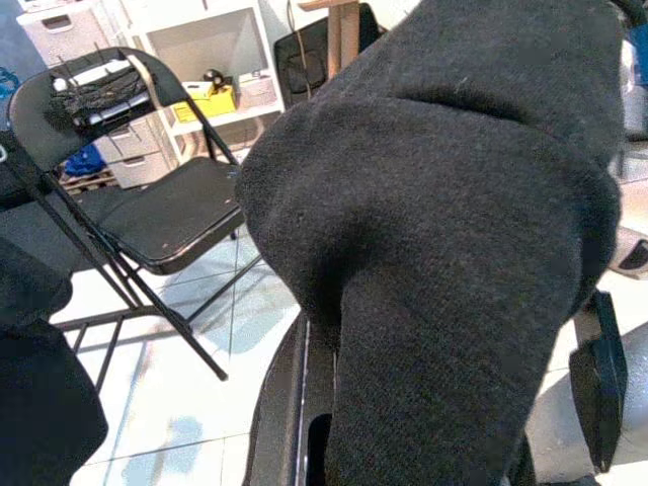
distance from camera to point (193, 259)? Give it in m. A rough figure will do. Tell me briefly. From the lens, point (193, 259) is about 0.87 metres away.
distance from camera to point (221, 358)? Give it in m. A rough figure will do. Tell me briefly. From the lens, point (221, 358) is about 1.00 metres away.
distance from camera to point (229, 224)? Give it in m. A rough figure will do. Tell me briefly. From the lens, point (229, 224) is about 0.90 metres away.
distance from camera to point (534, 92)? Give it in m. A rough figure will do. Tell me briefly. From the lens, point (534, 92) is about 0.07 metres away.
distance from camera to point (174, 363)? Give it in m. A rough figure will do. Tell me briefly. From the lens, point (174, 363) is about 1.01 metres away.
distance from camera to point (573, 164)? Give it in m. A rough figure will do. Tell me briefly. From the lens, point (573, 164) is about 0.07 metres away.
